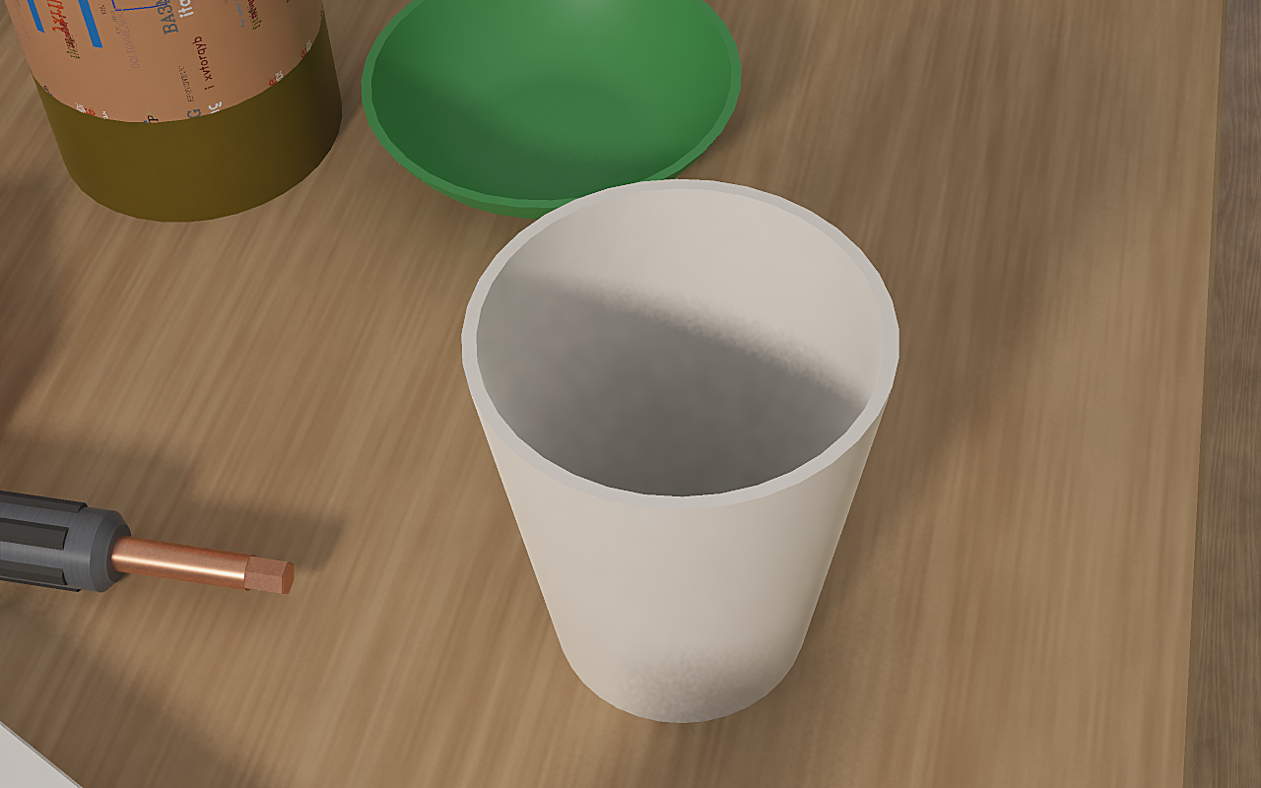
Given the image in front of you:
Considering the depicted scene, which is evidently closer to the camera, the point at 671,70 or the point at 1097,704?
the point at 1097,704

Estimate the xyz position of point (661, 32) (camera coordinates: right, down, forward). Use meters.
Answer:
(0.010, -0.114, 0.565)

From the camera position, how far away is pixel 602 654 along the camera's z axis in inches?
16.08

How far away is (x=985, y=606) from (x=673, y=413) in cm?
9.2

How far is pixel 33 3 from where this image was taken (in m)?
0.487

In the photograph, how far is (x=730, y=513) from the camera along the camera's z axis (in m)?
0.343

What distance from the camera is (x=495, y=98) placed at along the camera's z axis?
566 mm

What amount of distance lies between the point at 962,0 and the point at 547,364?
26.0 centimetres

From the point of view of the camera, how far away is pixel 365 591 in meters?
0.456

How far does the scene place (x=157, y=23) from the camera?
0.484 m

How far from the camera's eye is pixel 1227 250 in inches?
70.08

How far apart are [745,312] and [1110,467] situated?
12.3 cm

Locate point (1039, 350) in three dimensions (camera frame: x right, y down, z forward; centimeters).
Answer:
(11.4, -1.2, 50.1)

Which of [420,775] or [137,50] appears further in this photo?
[137,50]

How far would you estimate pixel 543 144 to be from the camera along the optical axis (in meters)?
0.553

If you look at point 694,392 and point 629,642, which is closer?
point 629,642

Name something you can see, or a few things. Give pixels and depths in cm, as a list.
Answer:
- bowl (549, 96): 56.7 cm

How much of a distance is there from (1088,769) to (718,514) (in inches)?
5.31
